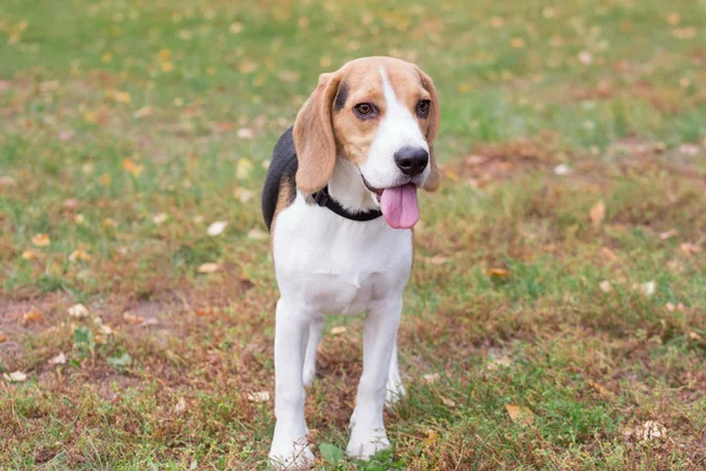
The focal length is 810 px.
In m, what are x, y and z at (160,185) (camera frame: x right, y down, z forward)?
(-1.37, -0.36, 5.72)

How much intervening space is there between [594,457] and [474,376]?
0.71m

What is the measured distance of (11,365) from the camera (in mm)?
3631

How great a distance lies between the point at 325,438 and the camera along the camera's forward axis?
3.21 m

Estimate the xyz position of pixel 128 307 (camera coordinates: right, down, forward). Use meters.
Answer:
(-1.19, 0.38, 4.26)

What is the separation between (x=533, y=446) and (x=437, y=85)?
235 inches

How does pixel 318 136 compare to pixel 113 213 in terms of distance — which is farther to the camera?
pixel 113 213

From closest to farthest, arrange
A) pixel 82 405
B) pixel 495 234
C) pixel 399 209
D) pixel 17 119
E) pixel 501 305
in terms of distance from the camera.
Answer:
pixel 399 209 < pixel 82 405 < pixel 501 305 < pixel 495 234 < pixel 17 119

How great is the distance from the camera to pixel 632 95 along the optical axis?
7.71 meters

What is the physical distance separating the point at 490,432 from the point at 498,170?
3.38 meters

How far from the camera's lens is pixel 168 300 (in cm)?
436

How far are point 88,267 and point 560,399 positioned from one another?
8.90ft

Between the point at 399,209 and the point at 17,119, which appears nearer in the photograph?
the point at 399,209

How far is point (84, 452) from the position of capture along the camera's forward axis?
2992 millimetres

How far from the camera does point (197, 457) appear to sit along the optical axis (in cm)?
301

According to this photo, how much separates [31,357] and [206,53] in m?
6.45

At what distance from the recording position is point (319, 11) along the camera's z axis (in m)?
11.8

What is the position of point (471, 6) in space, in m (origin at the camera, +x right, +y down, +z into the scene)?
(1.78, -3.45, 12.12)

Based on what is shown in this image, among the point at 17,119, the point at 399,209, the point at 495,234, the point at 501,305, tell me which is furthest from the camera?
the point at 17,119

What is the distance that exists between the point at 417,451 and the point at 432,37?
8.25m

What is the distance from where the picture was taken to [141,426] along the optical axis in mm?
3164

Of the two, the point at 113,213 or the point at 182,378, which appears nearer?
the point at 182,378

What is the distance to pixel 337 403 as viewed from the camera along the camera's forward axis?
3.46 metres
